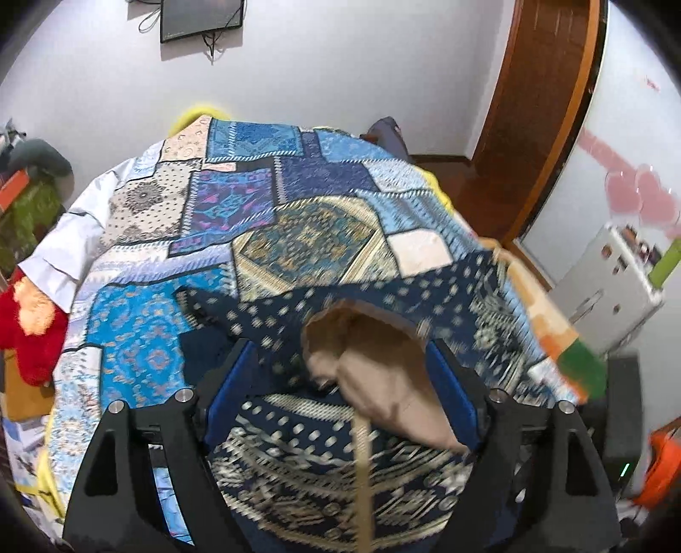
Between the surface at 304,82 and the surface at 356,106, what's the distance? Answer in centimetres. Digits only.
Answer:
38.1
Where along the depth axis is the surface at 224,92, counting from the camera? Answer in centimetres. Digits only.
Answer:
103.0
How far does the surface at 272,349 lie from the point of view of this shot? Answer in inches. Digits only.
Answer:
11.1
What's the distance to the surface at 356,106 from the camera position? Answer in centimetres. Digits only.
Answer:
140.6
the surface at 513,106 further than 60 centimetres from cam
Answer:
yes
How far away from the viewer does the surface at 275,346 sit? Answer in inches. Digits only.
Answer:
11.2
